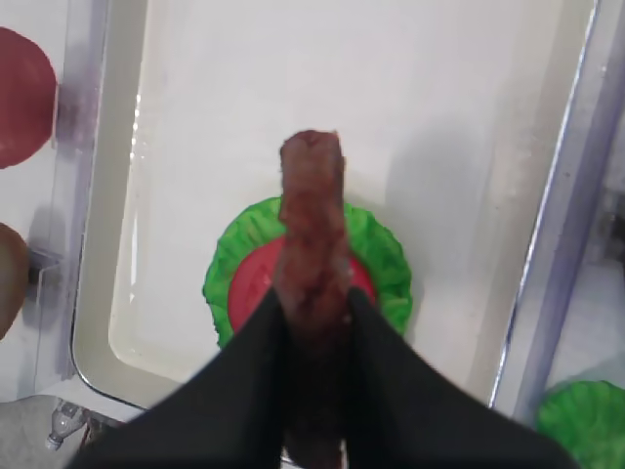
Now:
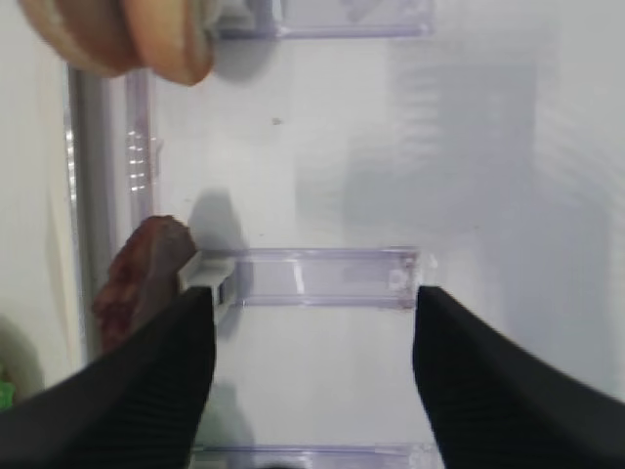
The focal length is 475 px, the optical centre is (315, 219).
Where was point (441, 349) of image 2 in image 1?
on the gripper
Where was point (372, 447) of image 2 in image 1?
out of view
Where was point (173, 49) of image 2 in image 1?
out of view
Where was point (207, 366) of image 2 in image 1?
on the gripper
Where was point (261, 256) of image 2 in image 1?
out of view
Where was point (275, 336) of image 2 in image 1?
out of view
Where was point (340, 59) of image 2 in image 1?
out of view
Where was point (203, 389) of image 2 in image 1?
on the gripper
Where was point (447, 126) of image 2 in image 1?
out of view
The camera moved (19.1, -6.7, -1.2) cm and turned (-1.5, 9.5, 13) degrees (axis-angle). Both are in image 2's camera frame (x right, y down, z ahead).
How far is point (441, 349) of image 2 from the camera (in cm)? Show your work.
Same point in image 1: it moves with the camera, so can't triangulate
Depth ≈ 10.0 cm
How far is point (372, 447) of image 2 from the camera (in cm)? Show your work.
Same point in image 1: out of view, so can't triangulate
Depth ≈ 29.6 cm
